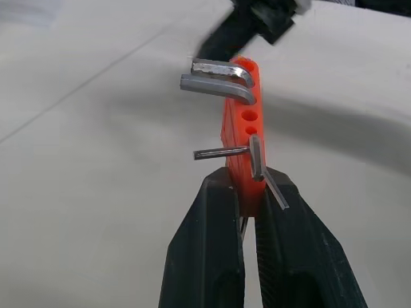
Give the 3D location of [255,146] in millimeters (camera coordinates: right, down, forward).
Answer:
(13, -2, 80)

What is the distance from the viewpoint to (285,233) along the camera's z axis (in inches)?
2.57

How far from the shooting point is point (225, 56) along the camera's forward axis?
0.817ft

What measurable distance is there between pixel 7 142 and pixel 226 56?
190 mm

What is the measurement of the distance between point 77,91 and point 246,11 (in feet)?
0.602

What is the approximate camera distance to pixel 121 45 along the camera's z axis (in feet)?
1.315

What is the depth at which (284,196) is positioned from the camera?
0.243 ft

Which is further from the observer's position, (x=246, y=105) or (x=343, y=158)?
(x=343, y=158)

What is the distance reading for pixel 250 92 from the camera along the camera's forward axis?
0.273 ft

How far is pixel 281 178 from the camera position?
0.263 ft

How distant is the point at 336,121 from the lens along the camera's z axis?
1.033 ft

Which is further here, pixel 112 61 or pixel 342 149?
pixel 112 61

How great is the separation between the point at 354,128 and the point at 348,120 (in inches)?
0.54

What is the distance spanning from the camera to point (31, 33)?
40.1 centimetres

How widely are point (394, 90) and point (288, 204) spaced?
1.286ft

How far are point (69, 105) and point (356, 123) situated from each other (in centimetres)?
28.2

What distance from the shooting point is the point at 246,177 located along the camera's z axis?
79 millimetres

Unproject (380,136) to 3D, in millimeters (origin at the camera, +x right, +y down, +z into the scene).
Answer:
(173, -17, 306)

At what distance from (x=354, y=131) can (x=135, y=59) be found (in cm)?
25.7

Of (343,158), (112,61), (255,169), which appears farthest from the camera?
(112,61)

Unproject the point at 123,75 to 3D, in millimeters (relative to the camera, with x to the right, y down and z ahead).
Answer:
(-88, -86, 344)

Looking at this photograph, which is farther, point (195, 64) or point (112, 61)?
point (112, 61)

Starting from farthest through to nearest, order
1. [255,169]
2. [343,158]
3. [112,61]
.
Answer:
1. [112,61]
2. [343,158]
3. [255,169]
